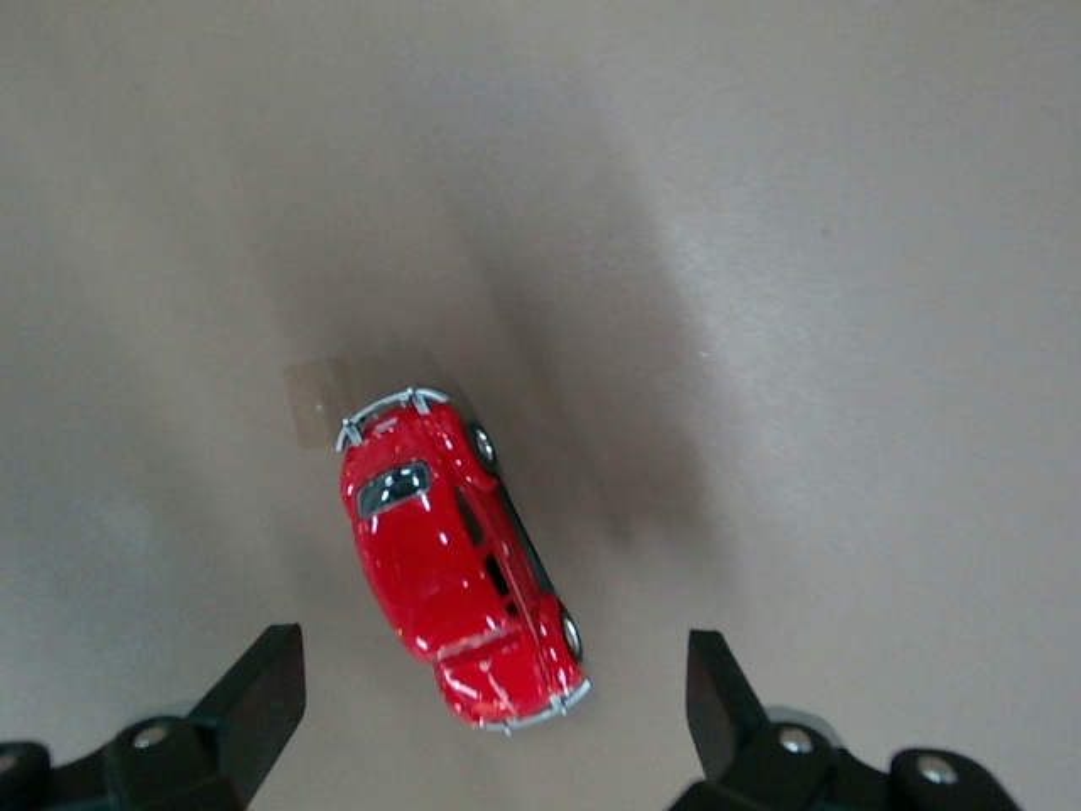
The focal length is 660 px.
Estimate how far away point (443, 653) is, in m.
0.183
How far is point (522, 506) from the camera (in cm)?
21.7
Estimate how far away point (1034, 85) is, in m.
0.182
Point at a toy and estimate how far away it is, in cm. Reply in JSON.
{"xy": [456, 573], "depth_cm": 17.9}
